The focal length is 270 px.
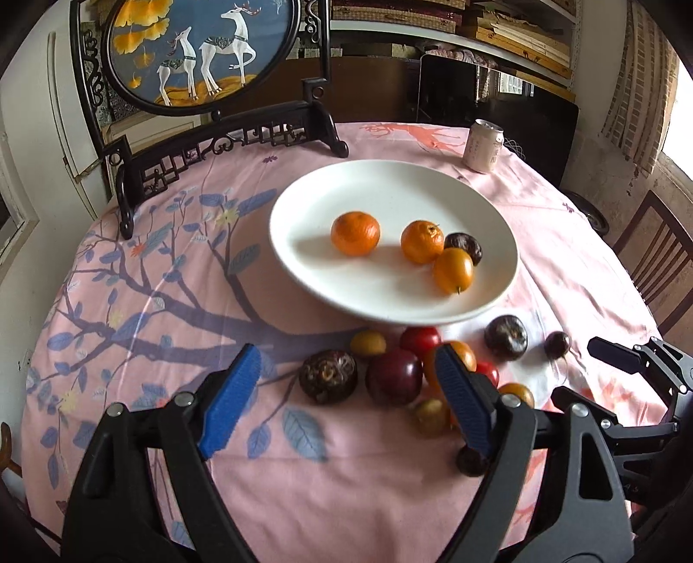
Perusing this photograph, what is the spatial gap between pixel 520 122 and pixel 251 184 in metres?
2.04

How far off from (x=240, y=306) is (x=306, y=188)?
15.8cm

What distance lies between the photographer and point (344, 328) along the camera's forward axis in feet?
0.70

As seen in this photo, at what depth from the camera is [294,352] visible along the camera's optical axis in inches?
7.79

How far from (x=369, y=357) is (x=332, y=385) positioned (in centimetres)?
3.5

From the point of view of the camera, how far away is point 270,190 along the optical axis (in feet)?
1.12

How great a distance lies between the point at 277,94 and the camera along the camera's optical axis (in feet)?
2.92

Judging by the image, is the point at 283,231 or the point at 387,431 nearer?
the point at 387,431

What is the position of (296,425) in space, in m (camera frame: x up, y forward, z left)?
(-0.105, 0.162, 0.035)

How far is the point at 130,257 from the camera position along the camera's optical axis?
267mm

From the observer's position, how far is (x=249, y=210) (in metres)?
0.31

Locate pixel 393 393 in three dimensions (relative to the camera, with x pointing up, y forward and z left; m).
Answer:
(-0.075, 0.155, -0.030)

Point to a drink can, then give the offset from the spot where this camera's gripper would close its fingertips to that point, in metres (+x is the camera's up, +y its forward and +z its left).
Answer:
(483,146), offset (0.256, 0.245, -0.235)

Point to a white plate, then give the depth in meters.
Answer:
(312,204), 0.299 meters

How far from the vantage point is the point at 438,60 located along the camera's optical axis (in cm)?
76.1

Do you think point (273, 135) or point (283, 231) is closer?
point (283, 231)

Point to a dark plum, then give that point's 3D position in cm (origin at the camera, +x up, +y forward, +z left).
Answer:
(393,376), at (-6.3, 15.7, -2.9)

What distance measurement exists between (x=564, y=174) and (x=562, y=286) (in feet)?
4.59

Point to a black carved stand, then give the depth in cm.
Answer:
(225,139), 37.1 cm

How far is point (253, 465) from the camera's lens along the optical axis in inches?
5.46

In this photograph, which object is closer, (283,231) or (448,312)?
(448,312)
